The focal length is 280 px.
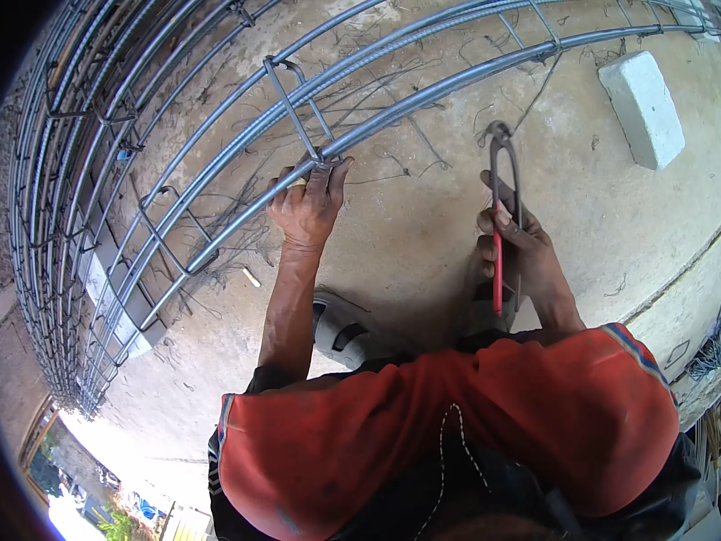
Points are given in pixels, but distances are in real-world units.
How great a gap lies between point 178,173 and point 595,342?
59.7 cm

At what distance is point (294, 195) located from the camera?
277mm

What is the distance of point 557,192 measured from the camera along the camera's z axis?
357 mm

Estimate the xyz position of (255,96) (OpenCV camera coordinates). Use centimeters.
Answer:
(-17.2, -26.6, 34.8)

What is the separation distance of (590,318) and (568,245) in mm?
211

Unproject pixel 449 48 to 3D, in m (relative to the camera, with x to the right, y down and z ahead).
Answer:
(0.116, -0.319, 0.289)

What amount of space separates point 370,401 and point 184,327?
1.922 ft

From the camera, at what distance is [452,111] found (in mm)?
334

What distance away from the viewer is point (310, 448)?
134mm

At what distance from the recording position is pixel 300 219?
288 millimetres

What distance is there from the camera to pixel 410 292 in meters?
0.465

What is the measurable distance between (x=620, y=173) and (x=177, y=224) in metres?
0.837

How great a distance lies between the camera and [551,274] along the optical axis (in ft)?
0.799

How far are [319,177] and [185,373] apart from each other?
72.7cm

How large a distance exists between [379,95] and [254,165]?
0.721 feet

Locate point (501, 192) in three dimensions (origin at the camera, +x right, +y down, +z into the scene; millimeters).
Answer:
(149, -84, 263)

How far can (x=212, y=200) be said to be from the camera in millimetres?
431

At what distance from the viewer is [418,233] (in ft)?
1.376
